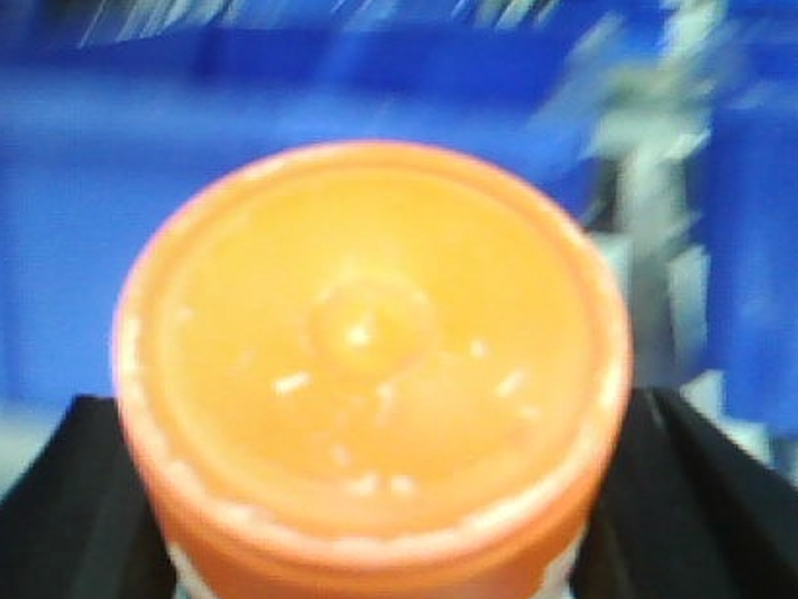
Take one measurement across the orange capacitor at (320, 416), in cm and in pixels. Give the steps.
True size: about 4.3 cm
Edges: (119, 416), (624, 416)
Size in the image = 624 - 119 = 505 px
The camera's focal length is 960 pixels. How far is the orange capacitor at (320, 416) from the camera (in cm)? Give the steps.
Depth = focal length * true size / size in the image = 960 * 4.3 / 505 = 8.2 cm
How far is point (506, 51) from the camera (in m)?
0.794
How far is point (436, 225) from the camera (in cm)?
9.1
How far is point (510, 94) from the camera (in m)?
0.806
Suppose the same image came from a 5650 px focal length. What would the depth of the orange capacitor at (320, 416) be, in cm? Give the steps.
Depth = focal length * true size / size in the image = 5650 * 4.3 / 505 = 48.1 cm
